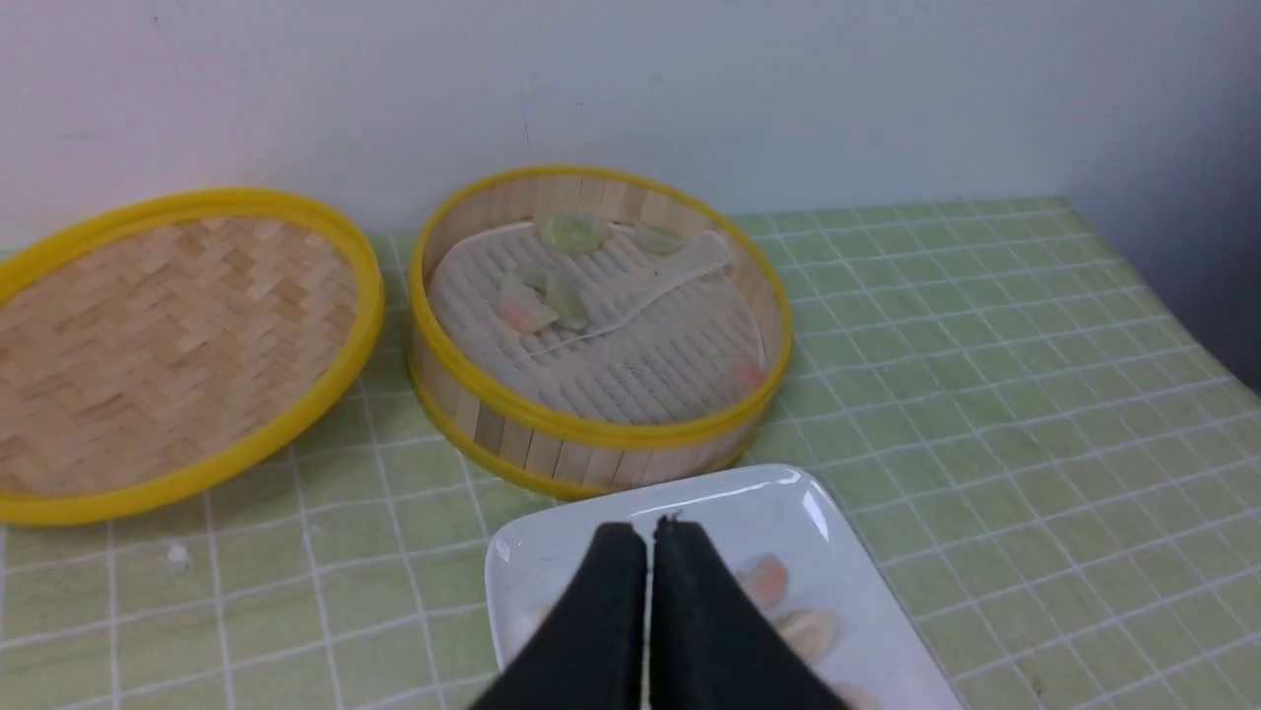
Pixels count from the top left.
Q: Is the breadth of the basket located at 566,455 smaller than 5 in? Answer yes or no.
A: no
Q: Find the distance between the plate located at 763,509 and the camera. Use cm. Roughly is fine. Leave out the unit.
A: 57
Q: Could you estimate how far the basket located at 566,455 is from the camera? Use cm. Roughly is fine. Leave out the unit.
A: 52
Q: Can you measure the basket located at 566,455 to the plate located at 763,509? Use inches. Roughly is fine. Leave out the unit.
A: 5
